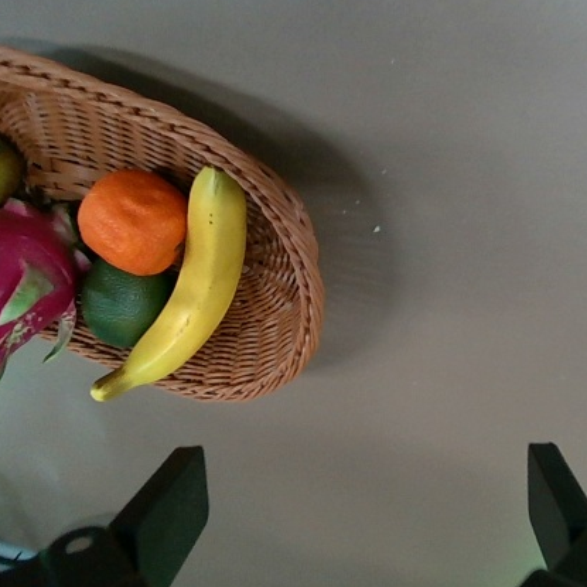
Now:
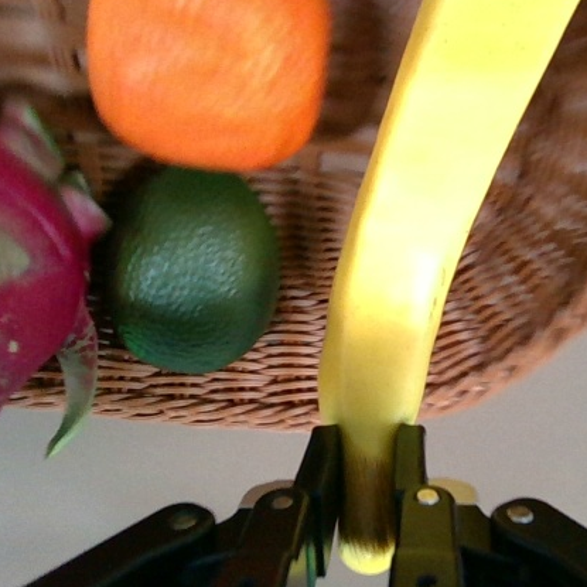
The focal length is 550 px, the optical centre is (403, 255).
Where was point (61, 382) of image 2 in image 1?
[57, 330]
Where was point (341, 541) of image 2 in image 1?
moved
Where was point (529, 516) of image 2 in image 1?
on the gripper
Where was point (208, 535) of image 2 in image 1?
on the gripper
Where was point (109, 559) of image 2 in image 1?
on the gripper
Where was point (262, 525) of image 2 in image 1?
on the gripper
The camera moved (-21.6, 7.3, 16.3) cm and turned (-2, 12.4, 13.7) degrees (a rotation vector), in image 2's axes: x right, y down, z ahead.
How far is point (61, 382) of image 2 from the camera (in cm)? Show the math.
Match in image 1: (57, 330)
Lens distortion: small
Corrected for the turn = (57, 330) rotated by (2, -12.4, -13.7) degrees = (-101, 432)
Parallax in x = -101 - 61 = -162 px
Pixels from centre = -101 - 403 = -504 px
Depth = (focal length · move right - pixels from centre · move ahead) / parallax = (550 · (-21.6) - (-504) · 16.3) / (-162) = (-11880 - (-8215.2)) / (-162) = -3664.8 / (-162) = 22.6 cm
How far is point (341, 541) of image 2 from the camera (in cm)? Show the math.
Match in image 1: it moved, so can't triangulate
Depth by eye ≈ 13.4 cm
